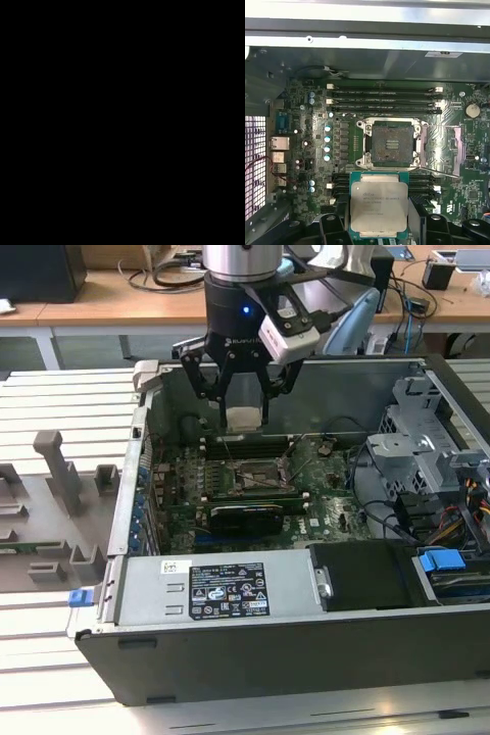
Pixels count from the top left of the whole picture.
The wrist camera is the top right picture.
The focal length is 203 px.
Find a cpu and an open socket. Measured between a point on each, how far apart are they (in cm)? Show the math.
Cpu: pixel (379, 205), depth: about 15.1 cm
Open socket: pixel (392, 143), depth: about 28.9 cm
Difference across the image: about 4.4 cm
Depth difference = 28.9 - 15.1 = 13.8 cm
Total distance = sqrt(difference across the image^2 + depth difference^2) = sqrt(4.4^2 + 13.8^2) = 14.5 cm
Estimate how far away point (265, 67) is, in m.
0.190
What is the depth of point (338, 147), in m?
0.291
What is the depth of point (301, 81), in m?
0.289
